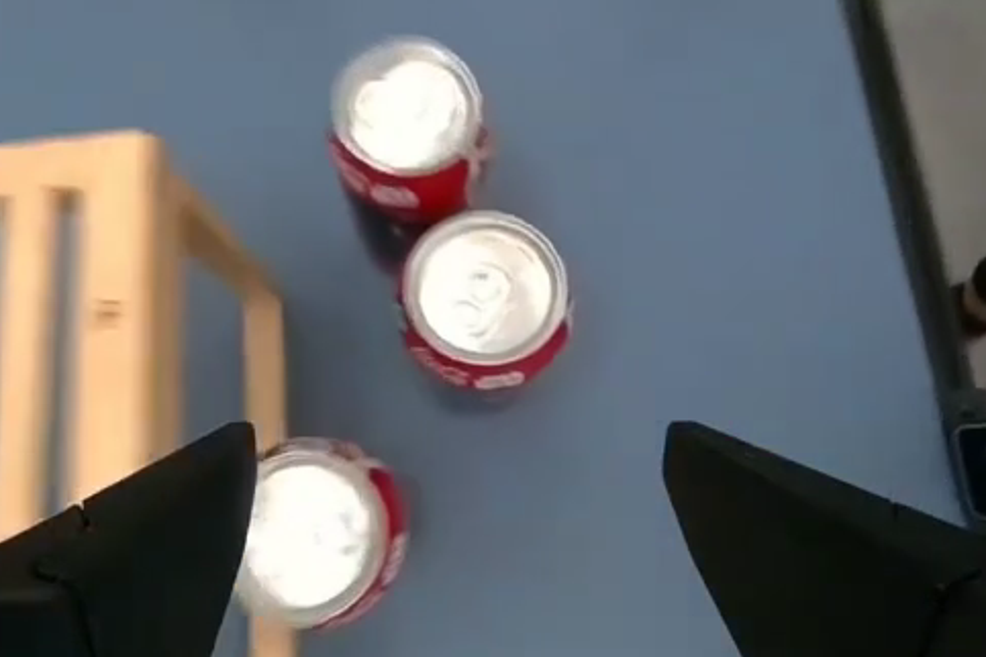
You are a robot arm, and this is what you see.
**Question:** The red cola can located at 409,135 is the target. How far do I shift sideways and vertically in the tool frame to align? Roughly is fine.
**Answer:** left: 1 centimeter, up: 4 centimeters

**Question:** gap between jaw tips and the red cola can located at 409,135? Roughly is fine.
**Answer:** 16 centimeters

